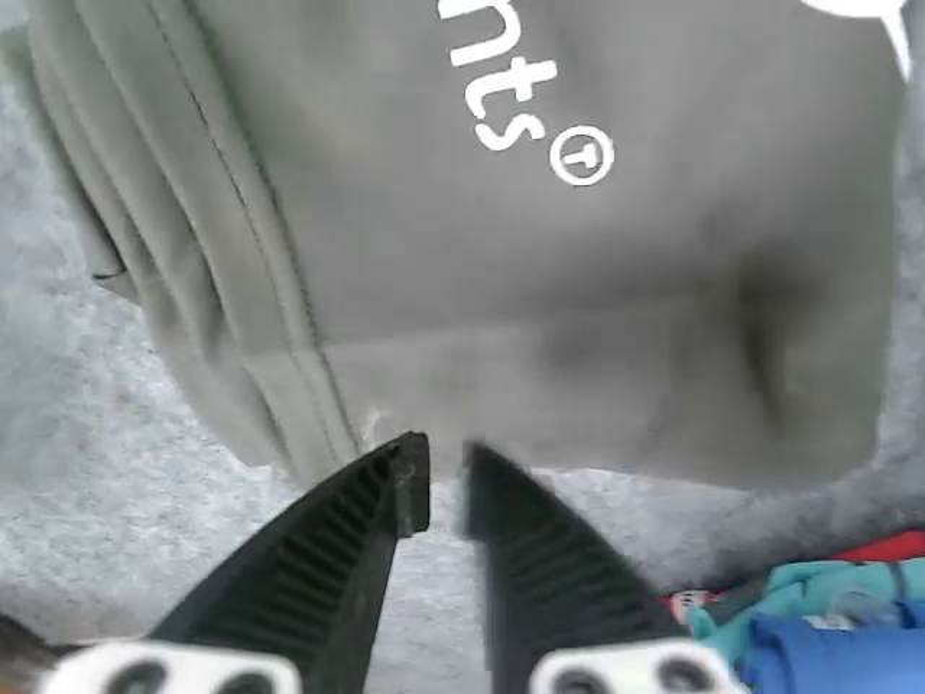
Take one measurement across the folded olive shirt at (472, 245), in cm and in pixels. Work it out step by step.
Physical span ≈ 20.5 cm
Opposite edges: (85, 245), (893, 245)
Apparent span = 893 - 85 = 808 px
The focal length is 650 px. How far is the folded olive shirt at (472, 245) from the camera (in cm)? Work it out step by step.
Distance from the camera = focal length · physical span / apparent span = 650 · 20.5 / 808 = 16.5 cm
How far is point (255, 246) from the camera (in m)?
0.163
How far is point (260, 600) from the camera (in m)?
0.086
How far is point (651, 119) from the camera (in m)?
0.149
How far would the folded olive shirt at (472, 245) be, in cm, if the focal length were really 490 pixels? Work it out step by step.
Distance from the camera = focal length · physical span / apparent span = 490 · 20.5 / 808 = 12.4 cm
